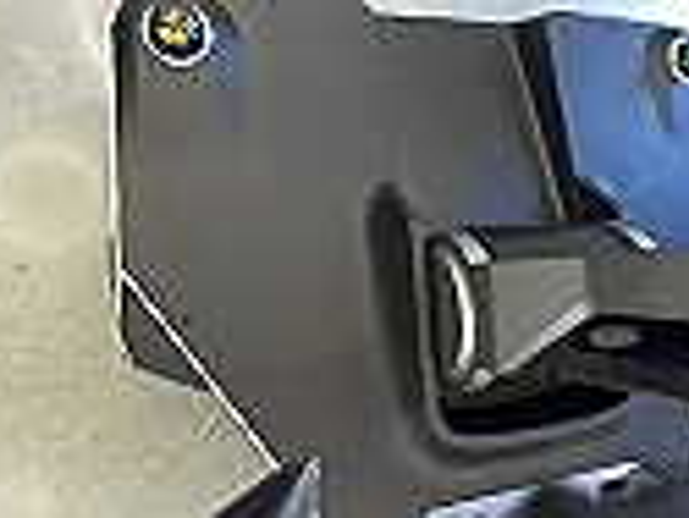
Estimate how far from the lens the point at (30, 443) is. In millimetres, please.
678 mm
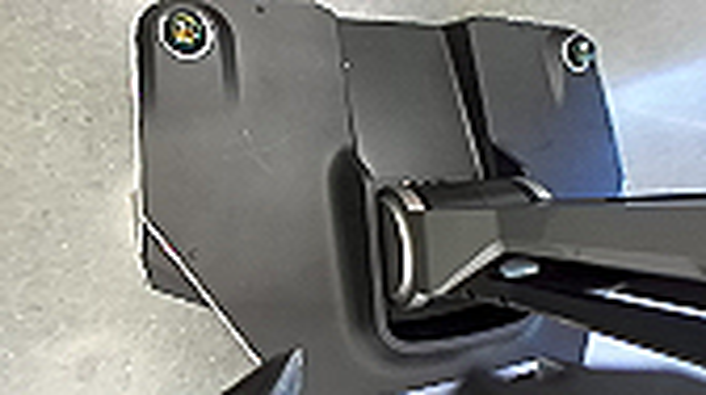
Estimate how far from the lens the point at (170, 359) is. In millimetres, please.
675 mm
